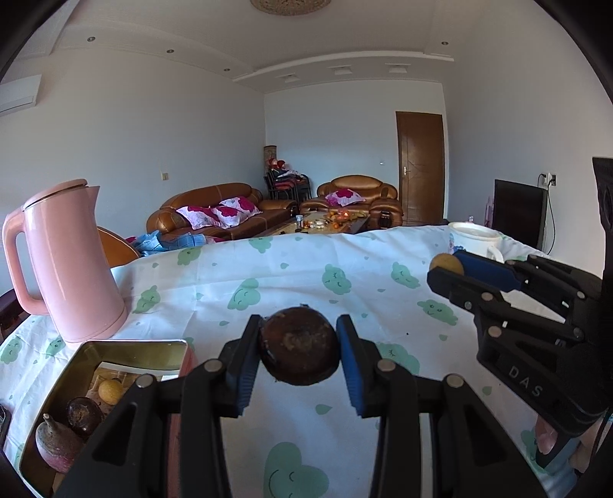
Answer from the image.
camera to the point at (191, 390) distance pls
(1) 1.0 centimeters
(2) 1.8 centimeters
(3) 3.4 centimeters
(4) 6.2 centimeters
(4) 6.2 centimeters
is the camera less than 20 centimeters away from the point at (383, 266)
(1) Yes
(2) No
(2) No
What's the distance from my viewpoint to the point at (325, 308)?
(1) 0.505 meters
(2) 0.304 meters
(2) 0.304 meters
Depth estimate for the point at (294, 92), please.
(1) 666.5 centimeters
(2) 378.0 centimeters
(2) 378.0 centimeters
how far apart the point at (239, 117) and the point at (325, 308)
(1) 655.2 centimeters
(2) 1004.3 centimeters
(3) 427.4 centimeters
(3) 427.4 centimeters
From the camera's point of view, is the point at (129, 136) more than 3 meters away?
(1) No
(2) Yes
(1) No
